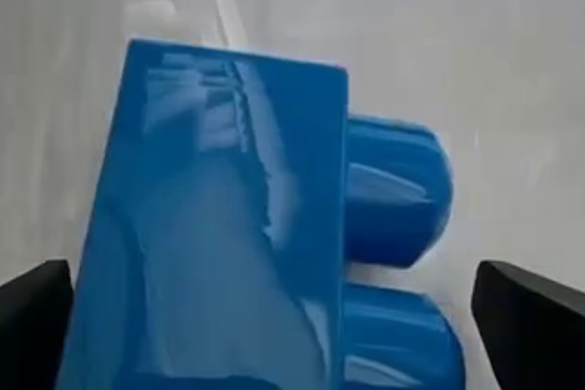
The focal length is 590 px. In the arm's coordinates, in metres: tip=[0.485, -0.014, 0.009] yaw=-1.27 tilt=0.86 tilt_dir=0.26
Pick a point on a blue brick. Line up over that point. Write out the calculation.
Blue brick: at (229, 323)
Spot straight below the gripper: (273, 298)
Error right in the image ~ -0.009 m
Error up in the image ~ -0.013 m
Image right, in the arm's axes = (cos(yaw), sin(yaw)) = (cos(-1.27), sin(-1.27)) = (0.296, -0.955)
Image up, in the arm's axes = (-sin(yaw), cos(yaw)) = (0.955, 0.296)
Move = error right * image right + error up * image up = -0.009 * (0.296, -0.955) + (-0.013) * (0.955, 0.296) = (-0.015, 0.005) m
Goal = tip + move = (0.485, -0.014) + (-0.015, 0.005) = (0.470, -0.009) m
Length of the move = sqrt((-0.015)**2 + 0.005**2) = 0.016 m
Lined up to begin with (within 0.02 m)? 0.016 < 0.02, so yes
